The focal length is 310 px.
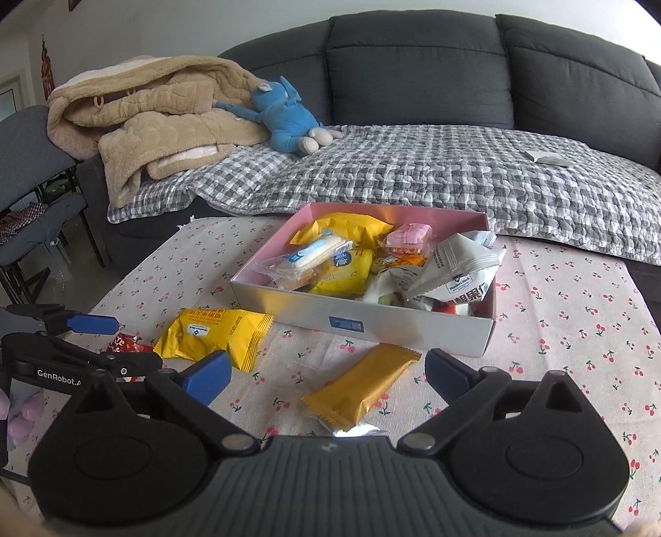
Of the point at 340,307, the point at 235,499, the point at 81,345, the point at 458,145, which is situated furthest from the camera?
the point at 458,145

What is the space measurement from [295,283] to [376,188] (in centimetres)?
24.4

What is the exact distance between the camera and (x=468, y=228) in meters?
0.366

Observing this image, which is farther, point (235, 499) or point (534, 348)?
point (534, 348)

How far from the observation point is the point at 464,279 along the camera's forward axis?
0.706 feet

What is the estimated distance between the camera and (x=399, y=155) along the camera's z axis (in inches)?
20.70

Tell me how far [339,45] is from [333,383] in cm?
100.8

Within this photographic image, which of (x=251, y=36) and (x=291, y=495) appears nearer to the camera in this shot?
(x=291, y=495)

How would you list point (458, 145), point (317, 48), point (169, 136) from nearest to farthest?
point (458, 145) < point (169, 136) < point (317, 48)

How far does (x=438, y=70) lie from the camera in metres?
0.692

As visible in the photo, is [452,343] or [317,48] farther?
[317,48]

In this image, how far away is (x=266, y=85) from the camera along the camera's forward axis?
752mm

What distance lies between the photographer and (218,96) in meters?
0.884

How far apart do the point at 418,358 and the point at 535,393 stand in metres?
0.185

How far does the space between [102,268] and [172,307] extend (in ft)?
4.376

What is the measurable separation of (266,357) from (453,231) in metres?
0.280

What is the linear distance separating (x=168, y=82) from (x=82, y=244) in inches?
64.72

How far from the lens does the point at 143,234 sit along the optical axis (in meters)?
0.755

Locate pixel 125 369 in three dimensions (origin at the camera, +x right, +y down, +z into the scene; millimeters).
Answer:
(-142, 62, 176)

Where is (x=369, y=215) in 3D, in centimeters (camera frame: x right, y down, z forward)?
(5.8, -9.0, 41.6)

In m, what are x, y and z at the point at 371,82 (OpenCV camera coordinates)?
(0.130, -0.589, 0.771)

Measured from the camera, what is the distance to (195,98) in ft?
2.444

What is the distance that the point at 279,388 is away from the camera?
25.0cm
